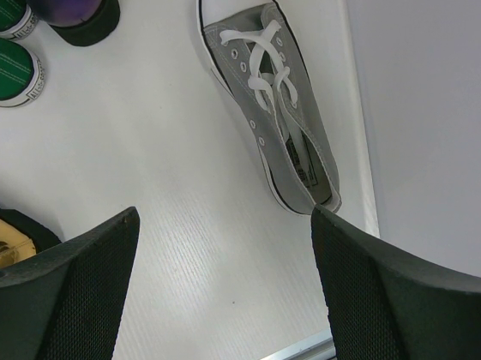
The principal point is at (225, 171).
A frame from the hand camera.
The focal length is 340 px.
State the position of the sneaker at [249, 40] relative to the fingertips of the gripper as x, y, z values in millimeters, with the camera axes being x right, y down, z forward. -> (21, -129, 133)
